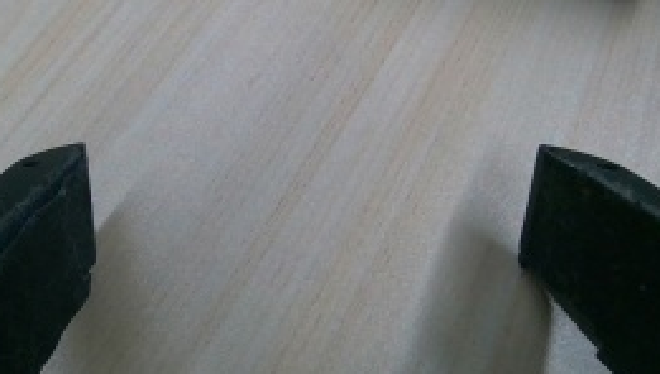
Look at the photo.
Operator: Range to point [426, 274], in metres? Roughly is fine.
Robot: 0.11
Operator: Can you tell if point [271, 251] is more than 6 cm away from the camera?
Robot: yes
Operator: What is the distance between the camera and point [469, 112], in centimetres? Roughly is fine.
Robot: 12
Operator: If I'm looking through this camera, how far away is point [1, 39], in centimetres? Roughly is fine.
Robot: 12
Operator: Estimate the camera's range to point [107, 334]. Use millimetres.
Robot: 97
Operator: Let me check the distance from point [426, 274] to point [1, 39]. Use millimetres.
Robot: 107
